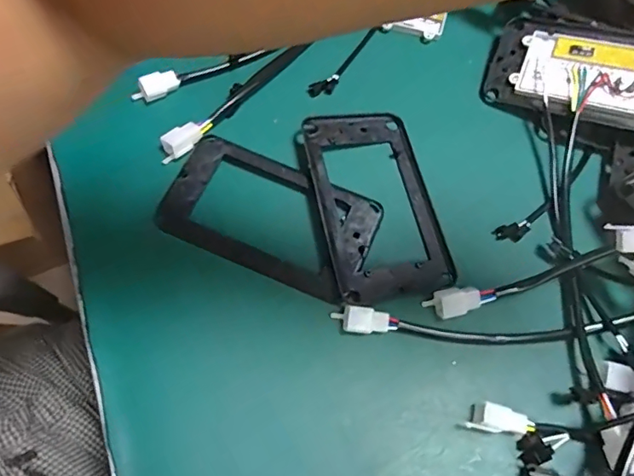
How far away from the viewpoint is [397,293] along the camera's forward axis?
34.7 centimetres

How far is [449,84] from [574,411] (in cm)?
28.1

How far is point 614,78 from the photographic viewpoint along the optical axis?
40.5 centimetres

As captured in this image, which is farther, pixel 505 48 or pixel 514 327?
pixel 505 48

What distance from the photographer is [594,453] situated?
1.025ft

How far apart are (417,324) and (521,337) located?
0.073m

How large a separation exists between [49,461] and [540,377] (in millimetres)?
355

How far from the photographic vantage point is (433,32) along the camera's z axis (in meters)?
0.457

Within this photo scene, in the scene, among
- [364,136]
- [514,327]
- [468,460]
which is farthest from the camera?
[364,136]

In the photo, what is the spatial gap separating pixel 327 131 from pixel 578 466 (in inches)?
11.44

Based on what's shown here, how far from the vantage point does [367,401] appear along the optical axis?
32.5cm

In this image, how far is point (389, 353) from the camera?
335mm

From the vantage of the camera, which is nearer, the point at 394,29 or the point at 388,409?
the point at 388,409

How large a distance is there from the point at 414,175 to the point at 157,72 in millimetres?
226

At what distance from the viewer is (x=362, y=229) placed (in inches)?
14.35

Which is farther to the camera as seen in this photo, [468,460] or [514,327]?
[514,327]

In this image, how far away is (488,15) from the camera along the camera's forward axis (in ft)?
1.571

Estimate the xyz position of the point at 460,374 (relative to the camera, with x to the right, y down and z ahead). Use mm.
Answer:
(97, 92, 333)

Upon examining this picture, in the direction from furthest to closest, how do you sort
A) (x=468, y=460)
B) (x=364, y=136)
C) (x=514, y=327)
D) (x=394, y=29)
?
(x=394, y=29), (x=364, y=136), (x=514, y=327), (x=468, y=460)

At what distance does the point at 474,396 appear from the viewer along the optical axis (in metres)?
0.327

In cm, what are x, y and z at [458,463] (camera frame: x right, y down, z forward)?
(9.0, 14.3, 31.1)

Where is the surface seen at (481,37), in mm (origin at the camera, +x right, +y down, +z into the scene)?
(153, -188, 460)

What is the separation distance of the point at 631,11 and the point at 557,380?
13.57 inches
